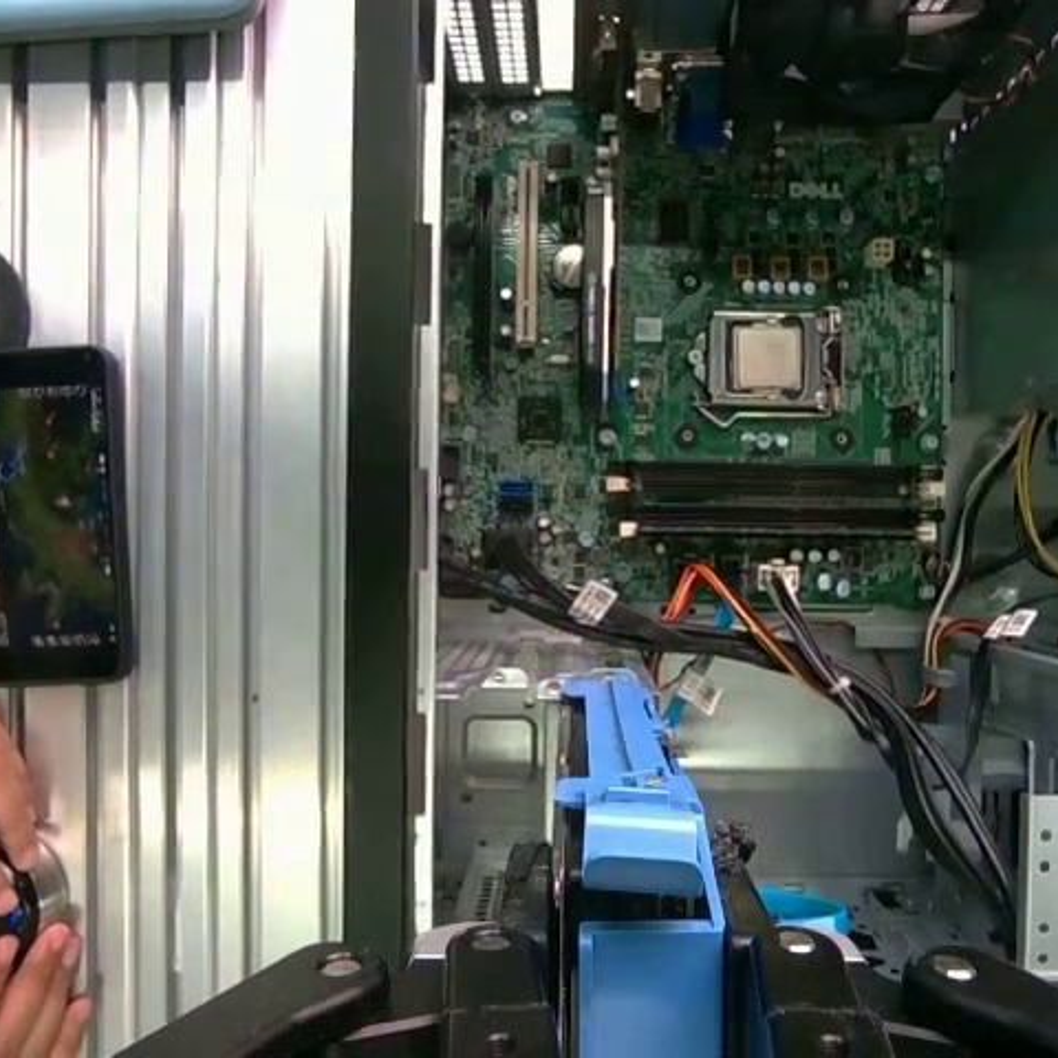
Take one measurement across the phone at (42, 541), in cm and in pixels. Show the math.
Physical size ~ 16.5 cm
Edge pixels: (33, 349), (50, 683)
Size in the image = sqrt((50 - 33)**2 + (683 - 349)**2) = 334 px
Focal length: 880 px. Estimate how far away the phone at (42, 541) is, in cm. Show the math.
Depth = focal length * physical size / size in the image = 880 * 16.5 / 334 = 43.5 cm
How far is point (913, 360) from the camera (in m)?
0.424
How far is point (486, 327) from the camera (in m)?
0.418
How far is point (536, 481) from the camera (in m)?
0.421
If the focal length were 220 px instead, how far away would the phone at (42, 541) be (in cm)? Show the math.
Depth = focal length * physical size / size in the image = 220 * 16.5 / 334 = 10.9 cm
